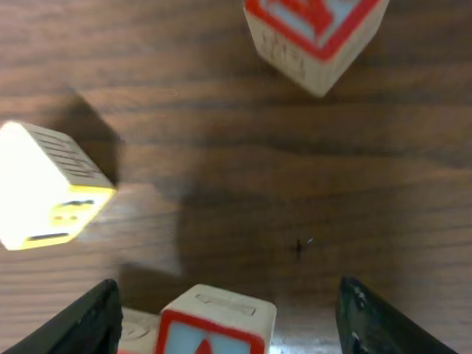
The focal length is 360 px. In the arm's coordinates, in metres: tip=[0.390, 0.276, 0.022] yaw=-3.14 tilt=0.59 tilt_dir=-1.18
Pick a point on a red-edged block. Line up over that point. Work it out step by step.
Red-edged block: pixel (217, 325)
Going straight down, the gripper lands at: (226, 305)
Offset right in the image ~ -0.002 m
Offset up in the image ~ -0.004 m
Image right, in the arm's axes = (cos(yaw), sin(yaw)) = (cos(-3.14), sin(-3.14)) = (-1.000, -0.002)
Image up, in the arm's axes = (-sin(yaw), cos(yaw)) = (0.002, -1.000)
Move = offset right * image right + offset up * image up = -0.002 * (-1.000, -0.002) + (-0.004) * (0.002, -1.000) = (0.002, 0.004) m
Goal = tip + move = (0.390, 0.276) + (0.002, 0.004) = (0.392, 0.280) m
Distance to move = sqrt(0.002**2 + 0.004**2) = 0.004 m
Lined up before the move (within 0.02 m)? 0.004 < 0.02, so yes
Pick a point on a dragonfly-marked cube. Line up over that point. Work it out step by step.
Dragonfly-marked cube: pixel (37, 189)
Going straight down, the gripper lands at: (226, 305)
Offset right in the image ~ -0.058 m
Offset up in the image ~ 0.032 m
Image right, in the arm's axes = (cos(yaw), sin(yaw)) = (cos(-3.14), sin(-3.14)) = (-1.000, -0.002)
Image up, in the arm's axes = (-sin(yaw), cos(yaw)) = (0.002, -1.000)
Move = offset right * image right + offset up * image up = -0.058 * (-1.000, -0.002) + 0.032 * (0.002, -1.000) = (0.058, -0.032) m
Goal = tip + move = (0.390, 0.276) + (0.058, -0.032) = (0.448, 0.244) m
Distance to move = sqrt(0.058**2 + (-0.032)**2) = 0.066 m
Lined up before the move (within 0.02 m)? 0.066 >= 0.02, so no
